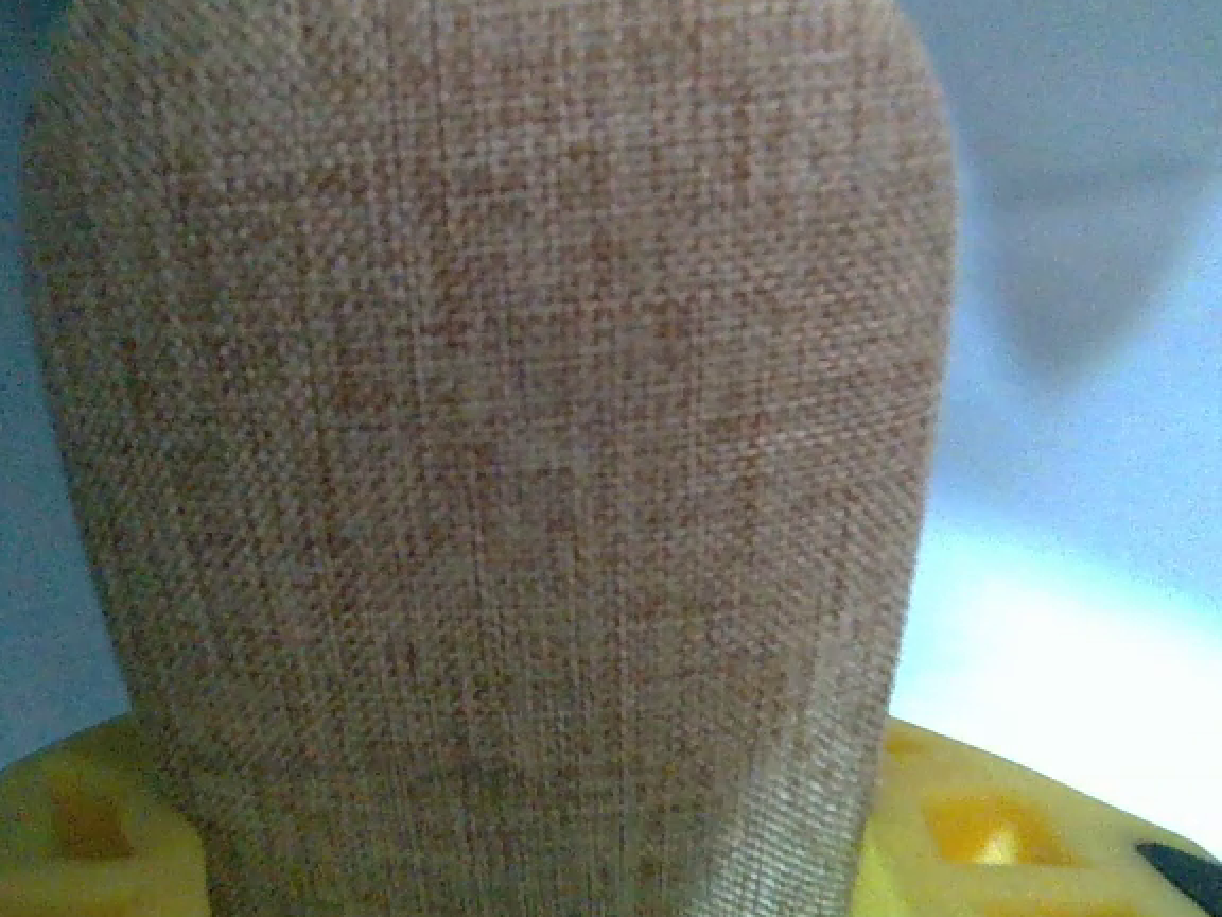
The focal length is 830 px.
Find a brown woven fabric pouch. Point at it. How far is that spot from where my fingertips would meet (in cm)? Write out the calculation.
Where the fingertips would meet: pixel (555, 744), depth ≈ 9.3 cm
Brown woven fabric pouch: pixel (501, 355), depth ≈ 5.1 cm
Forward = object depth - fingertip depth = 5.1 - 9.3 = -4.2 cm
Right of the fingertips ≈ -0.3 cm
Down from the fingertips ≈ -4.0 cm
Straight-line distance = √(forward² + right² + down²) = √((-4.2)² + (-0.3)² + (-4.0)²) = 5.8 cm
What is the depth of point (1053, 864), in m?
0.06
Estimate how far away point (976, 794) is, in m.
0.07
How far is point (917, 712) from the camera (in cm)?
20.3
